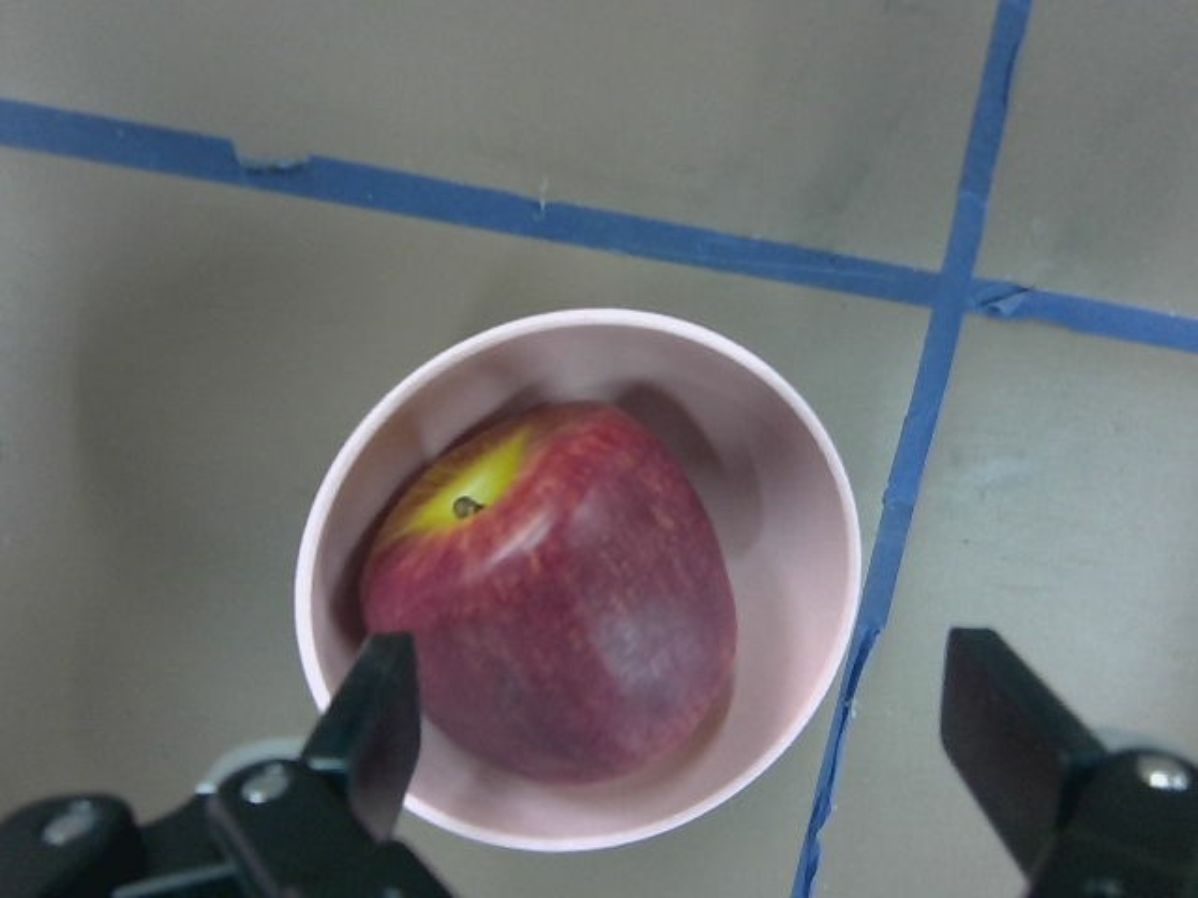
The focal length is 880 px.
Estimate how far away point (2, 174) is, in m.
0.189
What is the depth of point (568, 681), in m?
0.178
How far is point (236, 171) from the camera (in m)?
0.199
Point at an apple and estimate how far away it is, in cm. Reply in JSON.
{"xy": [547, 562], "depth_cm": 17.3}
